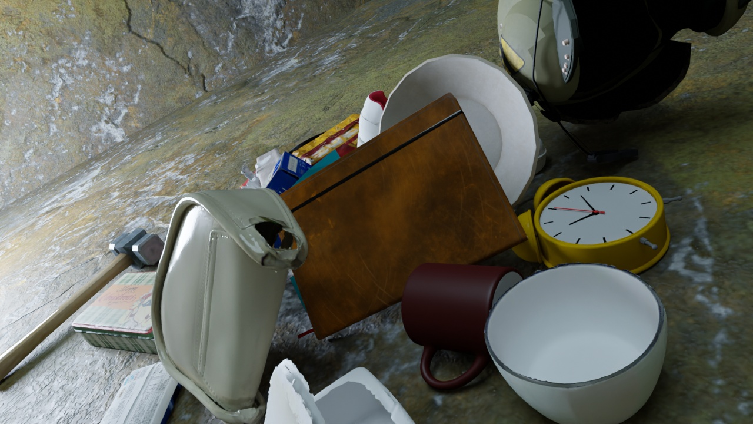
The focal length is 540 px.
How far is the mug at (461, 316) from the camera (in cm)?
44.8
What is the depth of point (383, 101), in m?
0.619
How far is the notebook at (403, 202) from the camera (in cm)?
54.8
